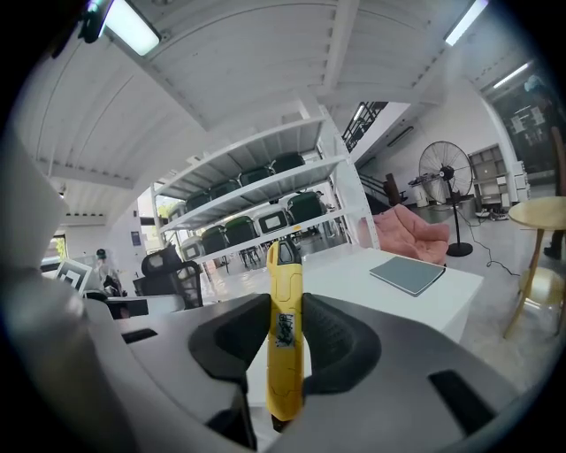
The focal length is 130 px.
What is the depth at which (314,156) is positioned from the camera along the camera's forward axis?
1936 mm

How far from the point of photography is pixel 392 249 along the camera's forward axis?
1366mm

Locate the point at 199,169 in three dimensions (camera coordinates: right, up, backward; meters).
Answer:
(-1.059, 0.747, -1.398)

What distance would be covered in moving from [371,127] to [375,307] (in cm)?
600.7

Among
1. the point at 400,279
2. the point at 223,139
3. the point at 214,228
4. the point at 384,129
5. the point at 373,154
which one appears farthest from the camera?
the point at 373,154

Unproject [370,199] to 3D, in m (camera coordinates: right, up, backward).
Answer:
(4.070, 1.464, -5.689)

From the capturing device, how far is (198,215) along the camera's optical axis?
60.07 inches

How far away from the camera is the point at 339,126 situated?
545.2 centimetres

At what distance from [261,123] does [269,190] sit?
153.8 cm

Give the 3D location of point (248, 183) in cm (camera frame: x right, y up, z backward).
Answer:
(-41.2, 52.3, -142.9)

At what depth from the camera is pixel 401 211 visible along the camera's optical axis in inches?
64.96

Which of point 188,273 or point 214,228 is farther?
point 214,228

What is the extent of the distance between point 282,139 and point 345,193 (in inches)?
43.99

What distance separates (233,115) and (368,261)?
288.8cm

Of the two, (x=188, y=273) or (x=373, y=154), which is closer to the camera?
(x=188, y=273)

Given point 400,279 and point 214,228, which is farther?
point 214,228

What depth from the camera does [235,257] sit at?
625.1cm

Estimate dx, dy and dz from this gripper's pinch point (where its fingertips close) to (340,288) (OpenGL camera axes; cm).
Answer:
(24.9, -20.9, -44.0)

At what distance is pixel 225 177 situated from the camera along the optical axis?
187.5 cm

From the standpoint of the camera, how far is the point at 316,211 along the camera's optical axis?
139.7 centimetres

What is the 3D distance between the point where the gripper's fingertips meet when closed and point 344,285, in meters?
0.57

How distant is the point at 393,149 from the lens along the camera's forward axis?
168.40 inches

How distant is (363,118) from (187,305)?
763.4 centimetres

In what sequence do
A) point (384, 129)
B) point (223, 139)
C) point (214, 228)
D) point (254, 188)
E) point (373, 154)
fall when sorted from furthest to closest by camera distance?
point (373, 154) > point (384, 129) > point (223, 139) > point (214, 228) > point (254, 188)

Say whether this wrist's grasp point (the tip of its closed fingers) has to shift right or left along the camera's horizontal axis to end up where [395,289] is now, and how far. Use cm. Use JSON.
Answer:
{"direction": "right", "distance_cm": 40.1}

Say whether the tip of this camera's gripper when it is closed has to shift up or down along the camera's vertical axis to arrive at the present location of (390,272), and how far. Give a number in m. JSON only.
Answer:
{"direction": "down", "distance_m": 0.127}

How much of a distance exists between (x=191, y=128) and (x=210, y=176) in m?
1.31
